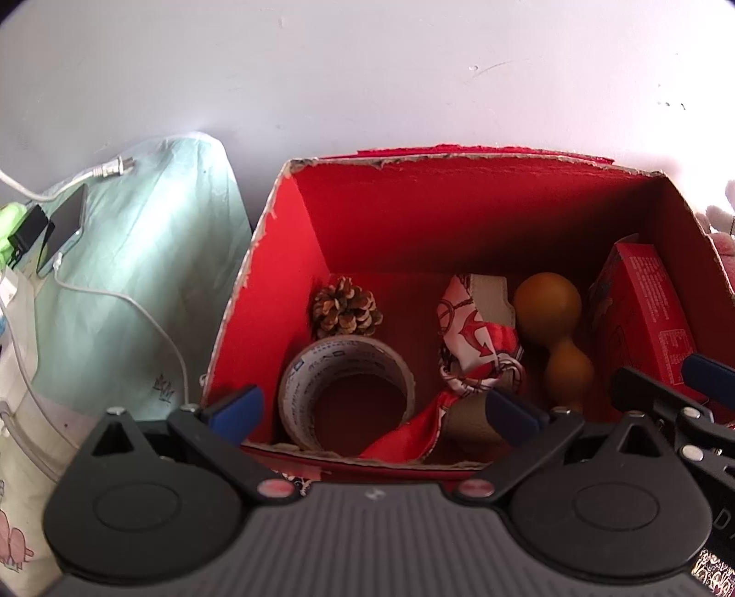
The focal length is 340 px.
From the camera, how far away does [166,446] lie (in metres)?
0.081

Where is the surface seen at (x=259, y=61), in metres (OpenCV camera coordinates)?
(-0.117, -0.244, 0.261)

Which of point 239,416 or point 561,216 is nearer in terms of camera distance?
point 239,416

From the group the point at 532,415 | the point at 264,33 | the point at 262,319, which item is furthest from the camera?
the point at 264,33

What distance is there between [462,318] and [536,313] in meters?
0.058

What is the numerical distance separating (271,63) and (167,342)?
0.290m

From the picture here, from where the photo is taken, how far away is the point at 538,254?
0.285m

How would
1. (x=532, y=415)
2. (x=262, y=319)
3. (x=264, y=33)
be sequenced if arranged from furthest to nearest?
1. (x=264, y=33)
2. (x=262, y=319)
3. (x=532, y=415)

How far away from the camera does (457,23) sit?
216 mm

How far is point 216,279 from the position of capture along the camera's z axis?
1.131ft

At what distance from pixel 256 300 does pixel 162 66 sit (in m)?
0.319

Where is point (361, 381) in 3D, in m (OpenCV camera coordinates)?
(-0.013, 0.059, 0.274)

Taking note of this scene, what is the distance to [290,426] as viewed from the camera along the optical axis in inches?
8.28

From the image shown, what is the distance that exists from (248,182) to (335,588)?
0.435 m

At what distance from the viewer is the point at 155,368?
275 millimetres

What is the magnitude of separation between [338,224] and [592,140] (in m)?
0.282

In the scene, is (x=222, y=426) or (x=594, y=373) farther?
(x=594, y=373)

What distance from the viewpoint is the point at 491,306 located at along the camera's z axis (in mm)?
254

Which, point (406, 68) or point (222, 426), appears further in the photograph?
point (406, 68)

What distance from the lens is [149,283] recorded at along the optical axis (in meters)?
0.258

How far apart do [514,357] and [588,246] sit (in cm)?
13.3

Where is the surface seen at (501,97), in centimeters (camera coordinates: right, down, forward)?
(11.9, -20.3, 27.0)

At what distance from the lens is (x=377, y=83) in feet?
0.916
